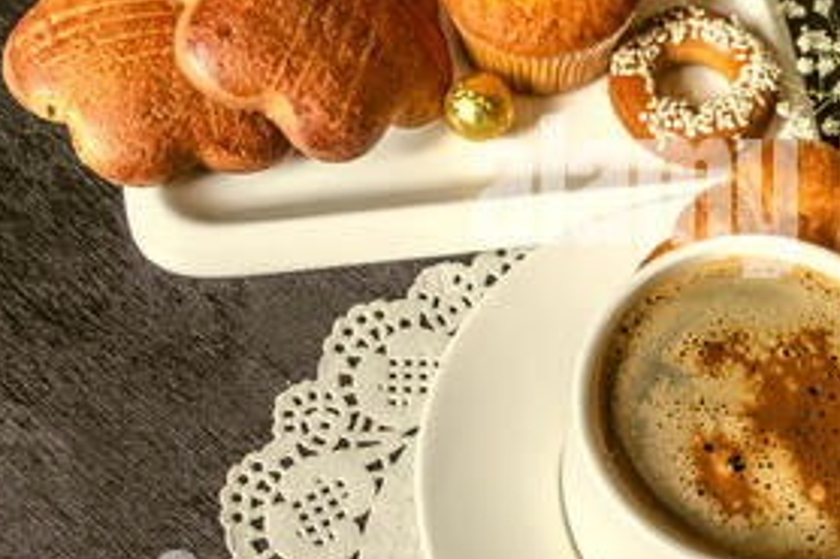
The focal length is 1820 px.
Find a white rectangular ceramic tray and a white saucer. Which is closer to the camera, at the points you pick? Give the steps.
White rectangular ceramic tray: pixel (457, 170), depth ≈ 50.3 cm
White saucer: pixel (527, 521), depth ≈ 42.1 cm
Comparison: 42.1 < 50.3
Answer: white saucer
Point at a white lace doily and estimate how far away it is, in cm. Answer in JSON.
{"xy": [352, 487], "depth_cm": 46.5}
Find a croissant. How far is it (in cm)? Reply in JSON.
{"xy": [829, 213], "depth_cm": 44.5}
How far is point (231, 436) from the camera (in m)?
0.478
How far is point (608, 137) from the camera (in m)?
0.510
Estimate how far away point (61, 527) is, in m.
0.471
